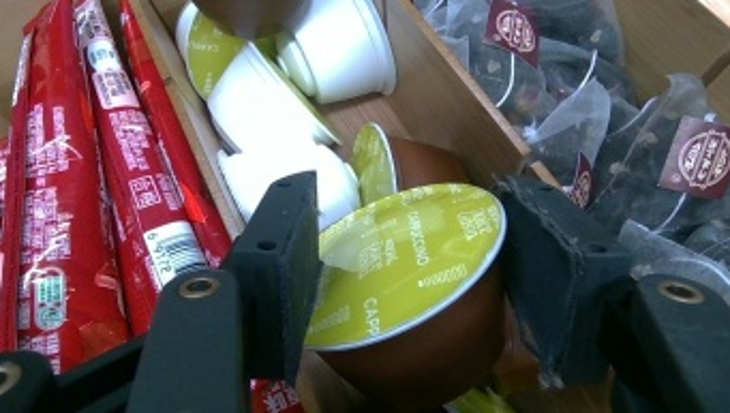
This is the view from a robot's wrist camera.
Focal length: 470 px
Estimate the extra distance from the camera to the surface at (183, 20) compared with the glossy green foil lid at (405, 262). (Unit: inches) Roughly is fine. Digits only. 4
Estimate the extra distance from the camera to the surface at (369, 73) compared with the surface at (67, 225). (Unit: inches) Roughly is fine. Digits only. 2
Estimate the extra distance from the camera to the surface at (95, 65) compared with the surface at (328, 274). (Unit: inches) Roughly is fine. Digits only. 2
How far does the surface at (461, 33) lie from the point of view of this shot, in inches? Roughly is fine. Digits only. 5
What is the distance between the camera and the surface at (615, 227), in inches? Roughly is fine. Digits only. 5
Not the pixel distance, the real one: how far is the surface at (328, 274) from the surface at (369, 73), in inches? Roughly is fine. Digits only. 4
